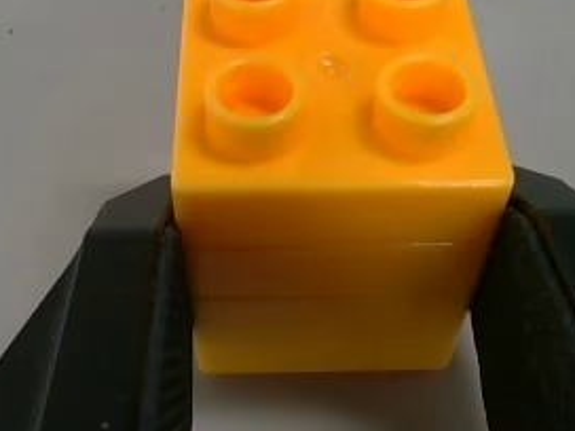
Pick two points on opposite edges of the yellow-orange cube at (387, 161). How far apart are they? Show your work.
Actual size ≈ 3.2 cm
Endpoints: (173, 165), (510, 160)
Apparent size = √((510 − 173)² + (165 − 160)²) = 337 px
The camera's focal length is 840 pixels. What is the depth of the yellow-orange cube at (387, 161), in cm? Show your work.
Distance = focal length × actual size ÷ apparent size = 840 × 3.2 ÷ 337 = 8.0 cm
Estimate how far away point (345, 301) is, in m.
0.093
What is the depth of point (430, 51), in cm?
8.9
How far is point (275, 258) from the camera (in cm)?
8.6
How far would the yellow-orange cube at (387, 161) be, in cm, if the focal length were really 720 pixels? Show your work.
Distance = focal length × actual size ÷ apparent size = 720 × 3.2 ÷ 337 = 6.8 cm
